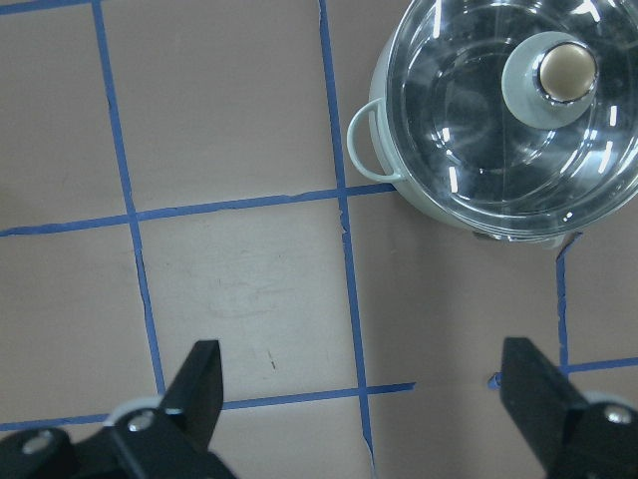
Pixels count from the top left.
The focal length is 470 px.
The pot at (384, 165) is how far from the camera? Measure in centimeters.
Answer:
44.3cm.
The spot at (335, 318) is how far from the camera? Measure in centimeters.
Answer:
54.5cm.
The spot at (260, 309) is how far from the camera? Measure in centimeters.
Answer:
54.4cm.
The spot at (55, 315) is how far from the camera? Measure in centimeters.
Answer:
54.5cm.
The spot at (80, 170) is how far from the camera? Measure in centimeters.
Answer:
52.2cm.
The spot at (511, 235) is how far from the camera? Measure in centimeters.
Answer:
39.4cm.
